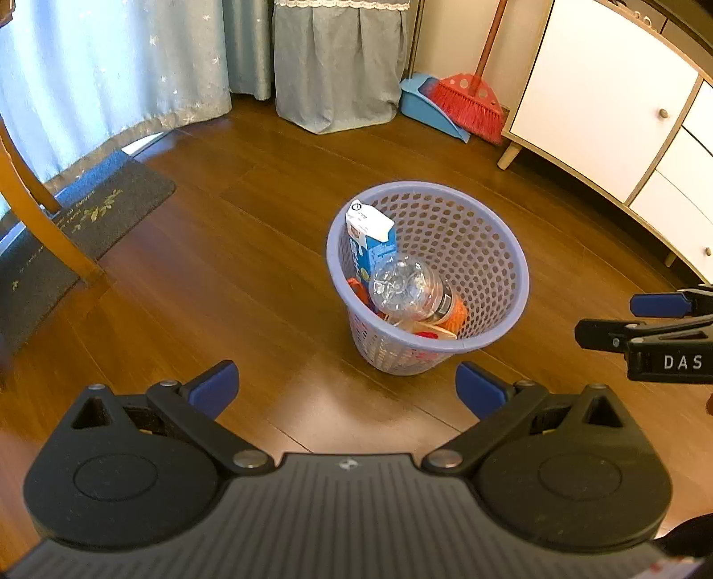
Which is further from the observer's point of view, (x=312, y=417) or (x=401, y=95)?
(x=401, y=95)

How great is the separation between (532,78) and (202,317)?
2.867 ft

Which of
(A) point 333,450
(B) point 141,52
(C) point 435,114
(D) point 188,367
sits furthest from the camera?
(C) point 435,114

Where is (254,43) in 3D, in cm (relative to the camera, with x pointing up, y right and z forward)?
(68.4, -27.2, 74.4)

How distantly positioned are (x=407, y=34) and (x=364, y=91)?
8.44 inches

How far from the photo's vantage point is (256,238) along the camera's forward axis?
634 millimetres

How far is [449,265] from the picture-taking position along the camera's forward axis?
1.597ft

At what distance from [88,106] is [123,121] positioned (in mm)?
130

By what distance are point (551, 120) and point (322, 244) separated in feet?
2.08

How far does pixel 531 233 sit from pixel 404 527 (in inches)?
31.72

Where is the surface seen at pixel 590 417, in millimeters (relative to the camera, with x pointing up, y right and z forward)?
(-39, 70, 72)

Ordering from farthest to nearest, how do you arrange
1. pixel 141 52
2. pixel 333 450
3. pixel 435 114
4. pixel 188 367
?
pixel 435 114 → pixel 141 52 → pixel 188 367 → pixel 333 450

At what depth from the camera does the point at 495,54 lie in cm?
78.4

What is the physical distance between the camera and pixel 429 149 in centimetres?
86.1

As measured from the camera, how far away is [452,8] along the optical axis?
0.74 meters

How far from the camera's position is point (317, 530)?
0.139 feet

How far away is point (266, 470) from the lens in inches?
2.27

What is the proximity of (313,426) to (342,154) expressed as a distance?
646 millimetres

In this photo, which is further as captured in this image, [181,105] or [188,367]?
[181,105]

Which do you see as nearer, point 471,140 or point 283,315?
point 283,315

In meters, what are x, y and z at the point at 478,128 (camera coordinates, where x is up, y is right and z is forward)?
(0.483, 0.400, 0.902)

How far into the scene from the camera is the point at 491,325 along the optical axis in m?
0.35

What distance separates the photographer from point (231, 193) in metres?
0.70
